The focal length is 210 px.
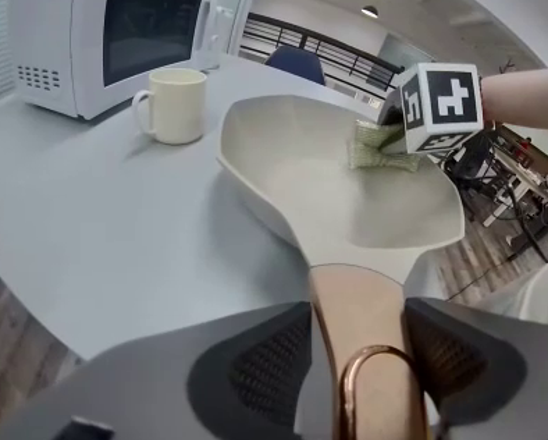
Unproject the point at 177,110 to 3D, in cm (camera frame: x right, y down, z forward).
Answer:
(-14.1, -14.2, 27.5)

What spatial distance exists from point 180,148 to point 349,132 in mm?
266

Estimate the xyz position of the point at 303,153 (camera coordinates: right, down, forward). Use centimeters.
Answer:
(4.4, -10.6, 32.8)

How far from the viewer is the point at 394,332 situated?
3.04 inches

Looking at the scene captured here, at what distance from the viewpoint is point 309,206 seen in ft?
0.91

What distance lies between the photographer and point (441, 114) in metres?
0.13

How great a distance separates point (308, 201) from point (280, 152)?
0.297 ft

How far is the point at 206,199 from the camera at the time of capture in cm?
24.2

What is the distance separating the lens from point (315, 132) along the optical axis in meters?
0.33

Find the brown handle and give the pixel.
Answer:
(359,404)

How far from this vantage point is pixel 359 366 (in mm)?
68

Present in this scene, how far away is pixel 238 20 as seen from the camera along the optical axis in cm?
168.6

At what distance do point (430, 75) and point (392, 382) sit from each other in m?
0.22

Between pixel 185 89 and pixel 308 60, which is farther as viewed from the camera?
pixel 308 60

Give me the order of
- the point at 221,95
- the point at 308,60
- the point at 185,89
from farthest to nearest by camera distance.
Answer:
1. the point at 308,60
2. the point at 221,95
3. the point at 185,89

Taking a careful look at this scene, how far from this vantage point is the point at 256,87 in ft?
1.86

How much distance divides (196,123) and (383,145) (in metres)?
0.29
